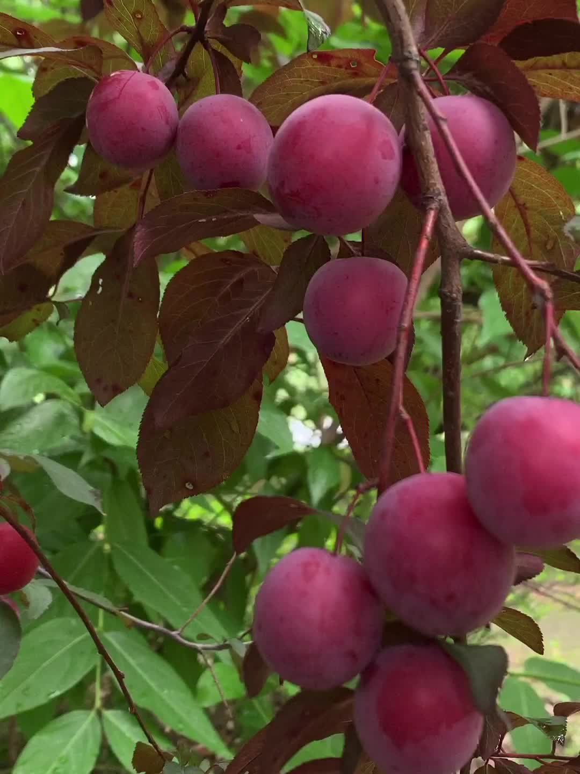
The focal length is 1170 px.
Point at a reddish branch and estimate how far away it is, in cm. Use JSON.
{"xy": [402, 355], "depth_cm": 22.1}
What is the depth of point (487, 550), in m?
0.219
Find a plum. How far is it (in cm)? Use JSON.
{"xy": [436, 557], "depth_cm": 21.5}
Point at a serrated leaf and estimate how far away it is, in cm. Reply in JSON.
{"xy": [211, 336], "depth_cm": 29.9}
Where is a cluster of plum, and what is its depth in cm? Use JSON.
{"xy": [309, 179], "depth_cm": 24.8}
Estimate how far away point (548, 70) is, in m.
0.310
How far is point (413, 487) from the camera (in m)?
0.220
